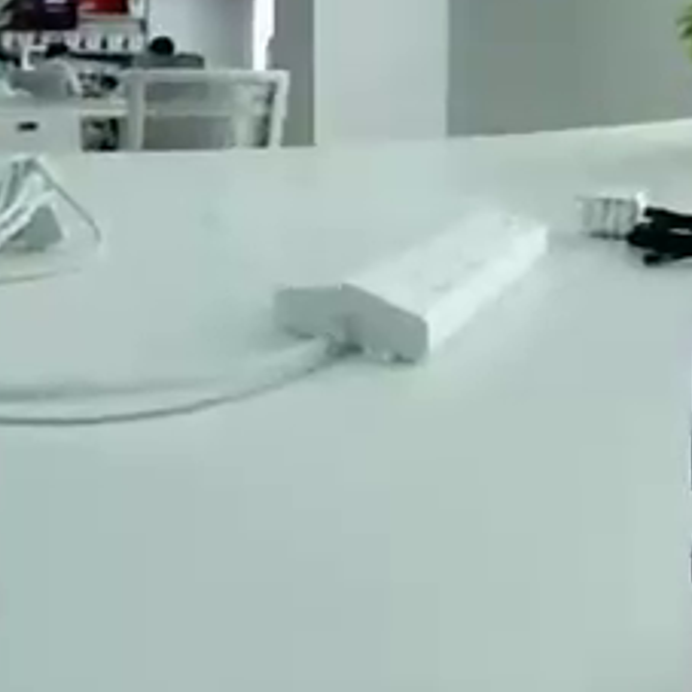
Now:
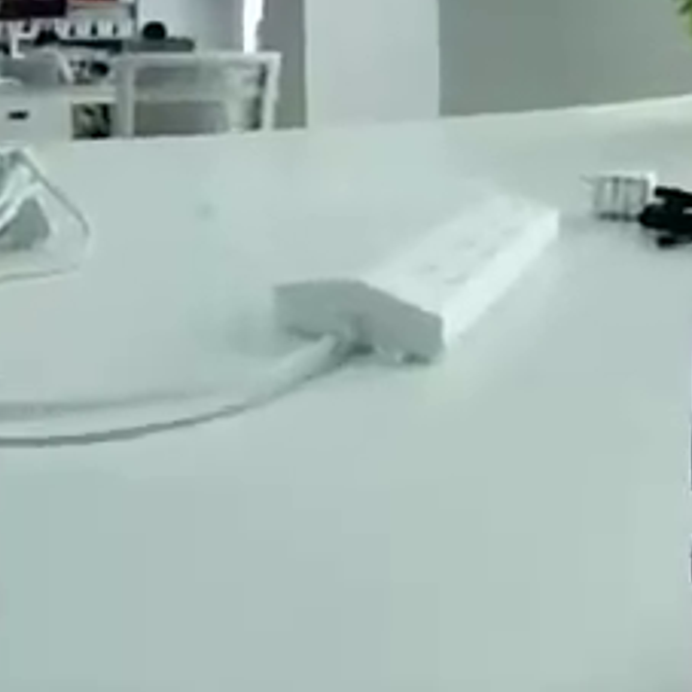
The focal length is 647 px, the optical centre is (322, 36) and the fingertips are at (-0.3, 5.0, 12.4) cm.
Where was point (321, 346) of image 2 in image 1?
[315, 345]
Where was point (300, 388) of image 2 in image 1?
[293, 383]
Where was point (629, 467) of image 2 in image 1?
[618, 473]
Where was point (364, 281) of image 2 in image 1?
[356, 285]
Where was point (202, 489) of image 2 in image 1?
[197, 468]
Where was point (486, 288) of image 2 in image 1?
[472, 297]
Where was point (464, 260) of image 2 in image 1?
[452, 271]
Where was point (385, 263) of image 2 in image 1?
[377, 271]
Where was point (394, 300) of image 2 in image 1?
[384, 303]
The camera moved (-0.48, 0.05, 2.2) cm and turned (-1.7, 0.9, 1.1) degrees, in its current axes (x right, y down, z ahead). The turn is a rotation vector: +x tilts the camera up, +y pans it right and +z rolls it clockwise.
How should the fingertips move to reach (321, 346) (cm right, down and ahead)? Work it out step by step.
In image 1: (315, 345)
Lens distortion: too large to triangulate
Depth by eye ≈ 27.3 cm
Right of the camera ≈ 0.0 cm
Down from the camera ≈ 14.2 cm
Offset = (right, down, depth) - fingertips = (0.0, 14.2, 27.3) - (-0.3, 5.0, 12.4) = (0.3, 9.2, 14.9) cm
Between the fingers? no
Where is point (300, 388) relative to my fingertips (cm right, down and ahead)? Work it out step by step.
In image 1: (293, 383)
Lens distortion: large, but it mostly cancels out here
Corrected for the turn = (293, 383) rotated by (1.7, -0.9, -1.1) degrees = (290, 359)
Parallax in y = 359 - 388 = -29 px
Pixels from centre = 359 - 36 = 323 px
Depth = (focal length × move down - pixels from centre × move ahead) / parallax = (647 × 0.05 - 323 × 2.2) / (-29) = (32.35 - 710.6) / (-29) = -678.25 / (-29) = 23.4 cm
Right of the camera ≈ -0.9 cm
Down from the camera ≈ 14.2 cm
Offset = (right, down, depth) - fingertips = (-0.9, 14.2, 23.4) - (-0.3, 5.0, 12.4) = (-0.6, 9.2, 11.0) cm
Between the fingers? no
